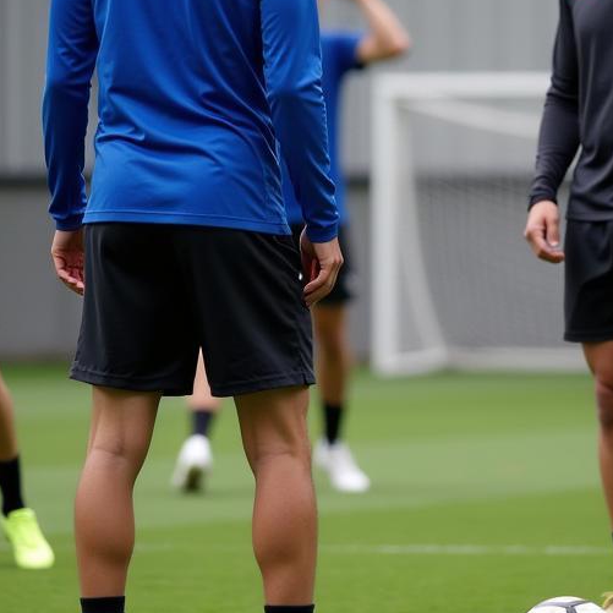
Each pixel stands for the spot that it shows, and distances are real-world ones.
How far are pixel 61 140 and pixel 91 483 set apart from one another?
0.75m

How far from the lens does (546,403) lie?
3395 cm

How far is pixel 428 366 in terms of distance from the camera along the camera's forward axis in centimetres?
4264

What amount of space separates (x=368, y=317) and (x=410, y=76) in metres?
3.67

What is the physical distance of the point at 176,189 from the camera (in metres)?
9.56

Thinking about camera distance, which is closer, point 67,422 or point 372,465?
point 372,465

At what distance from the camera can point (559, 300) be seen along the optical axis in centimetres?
4333

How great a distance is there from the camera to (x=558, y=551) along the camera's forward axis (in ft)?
55.1

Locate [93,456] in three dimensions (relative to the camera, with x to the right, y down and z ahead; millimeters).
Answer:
(-450, 318, 9839)

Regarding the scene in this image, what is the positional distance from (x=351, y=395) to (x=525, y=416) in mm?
4008

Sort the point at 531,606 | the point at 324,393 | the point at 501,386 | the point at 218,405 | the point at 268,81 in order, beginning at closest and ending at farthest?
the point at 268,81 → the point at 531,606 → the point at 324,393 → the point at 218,405 → the point at 501,386

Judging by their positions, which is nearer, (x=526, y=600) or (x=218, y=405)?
(x=526, y=600)

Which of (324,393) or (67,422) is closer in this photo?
(324,393)

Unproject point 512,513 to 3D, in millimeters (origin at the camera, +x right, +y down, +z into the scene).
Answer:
(869, 874, 19676)

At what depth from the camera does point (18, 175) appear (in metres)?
46.5

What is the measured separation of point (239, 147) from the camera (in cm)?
965

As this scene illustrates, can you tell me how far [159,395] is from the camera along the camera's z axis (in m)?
9.81

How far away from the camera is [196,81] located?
962cm

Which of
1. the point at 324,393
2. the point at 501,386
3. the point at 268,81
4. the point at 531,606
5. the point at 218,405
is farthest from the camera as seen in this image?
the point at 501,386

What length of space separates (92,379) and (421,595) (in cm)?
493

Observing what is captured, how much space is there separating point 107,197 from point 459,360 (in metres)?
33.5

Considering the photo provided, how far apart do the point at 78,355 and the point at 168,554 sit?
698cm

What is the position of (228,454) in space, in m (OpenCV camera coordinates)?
(-0.44, 0.82, 25.90)
